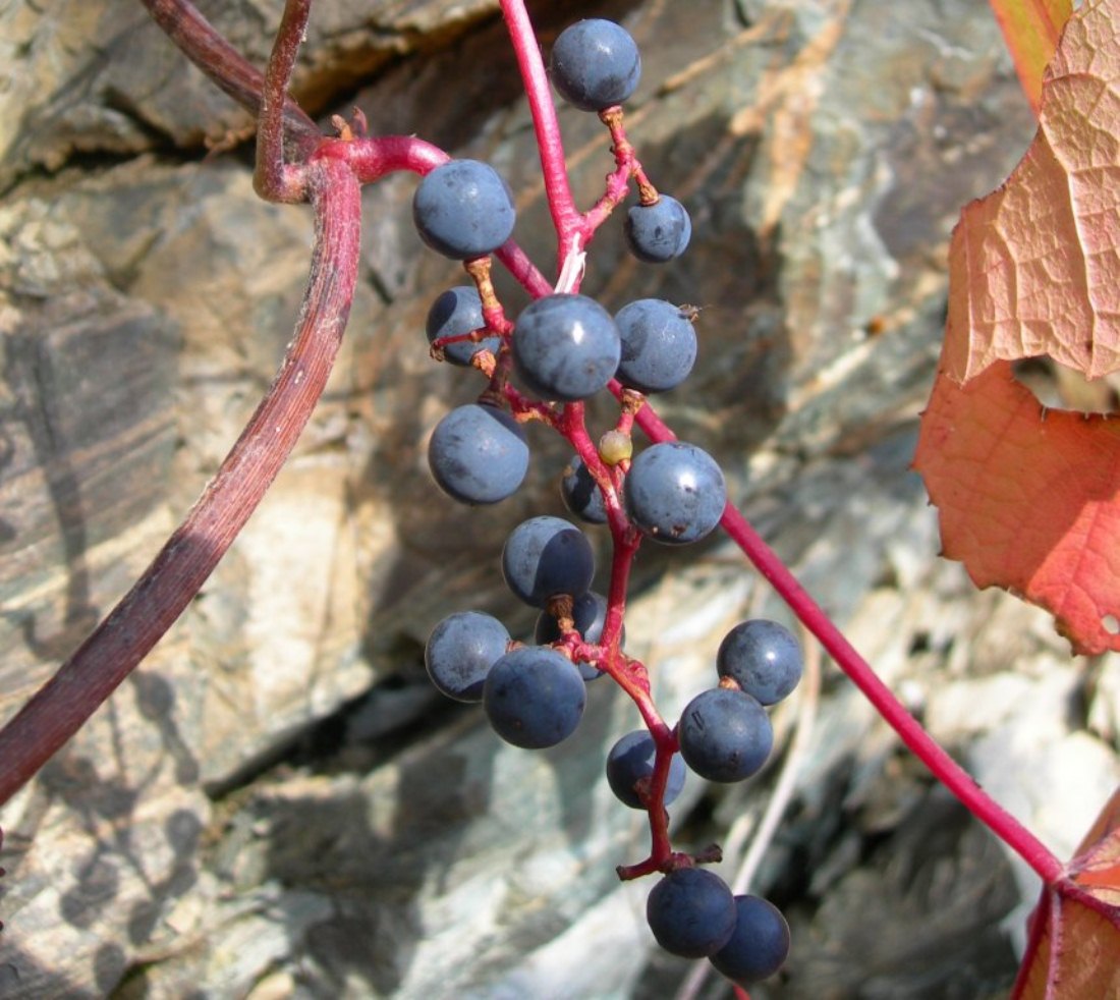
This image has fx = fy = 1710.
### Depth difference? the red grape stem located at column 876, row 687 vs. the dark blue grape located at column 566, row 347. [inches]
1.5 in.

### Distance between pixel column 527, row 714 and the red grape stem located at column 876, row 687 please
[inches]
1.8 in.

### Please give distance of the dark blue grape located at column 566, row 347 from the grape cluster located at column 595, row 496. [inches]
1.1 in.

